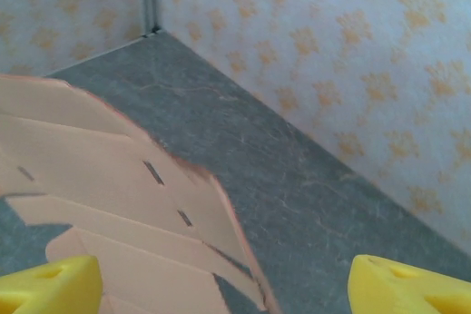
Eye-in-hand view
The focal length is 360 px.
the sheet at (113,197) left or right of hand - Left
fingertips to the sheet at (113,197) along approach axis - 0.117 metres
